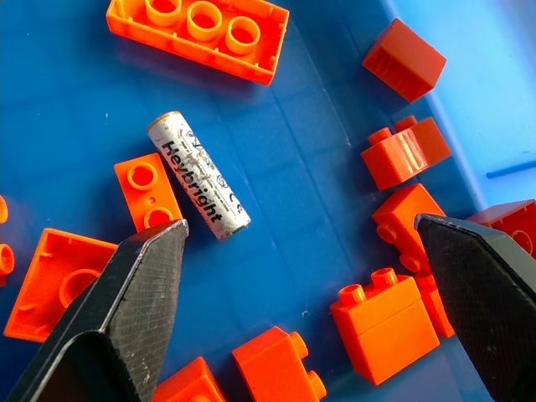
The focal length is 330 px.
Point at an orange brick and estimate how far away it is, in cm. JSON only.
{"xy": [146, 190], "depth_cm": 10.5}
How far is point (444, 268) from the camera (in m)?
0.085
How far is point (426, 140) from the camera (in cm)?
13.5
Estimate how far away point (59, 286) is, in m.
0.095
